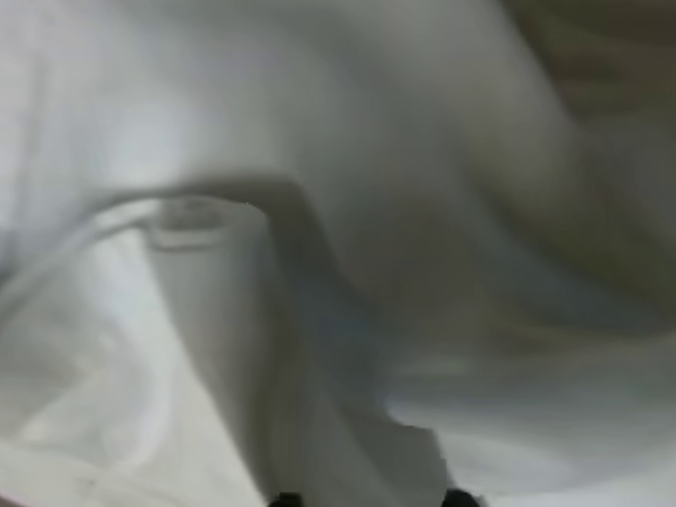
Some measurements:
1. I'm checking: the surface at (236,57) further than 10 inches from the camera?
No.
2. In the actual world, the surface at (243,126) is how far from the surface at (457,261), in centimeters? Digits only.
4.4
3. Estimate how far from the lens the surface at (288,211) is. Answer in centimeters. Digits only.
11.9
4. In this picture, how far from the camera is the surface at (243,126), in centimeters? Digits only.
11.6
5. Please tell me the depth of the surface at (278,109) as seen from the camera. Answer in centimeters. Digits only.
11.5
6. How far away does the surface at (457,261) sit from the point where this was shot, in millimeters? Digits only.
121
